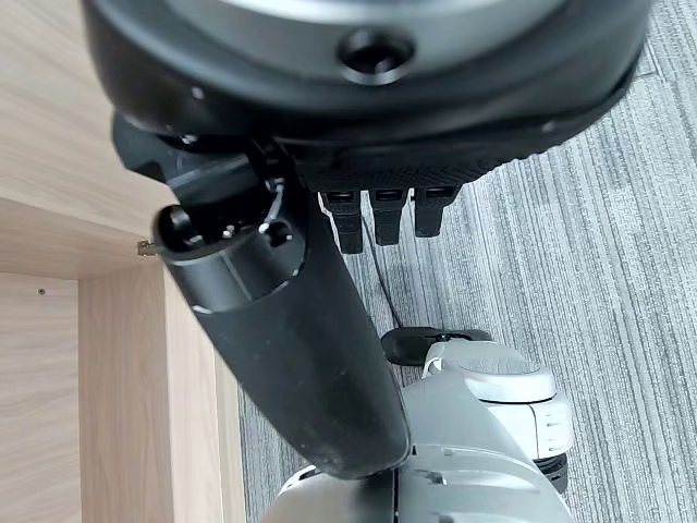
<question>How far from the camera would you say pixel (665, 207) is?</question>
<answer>Approx. 50.7 centimeters.</answer>
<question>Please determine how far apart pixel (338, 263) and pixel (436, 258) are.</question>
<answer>Approx. 54.6 centimeters.</answer>
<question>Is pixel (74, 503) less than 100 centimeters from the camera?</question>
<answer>Yes.</answer>
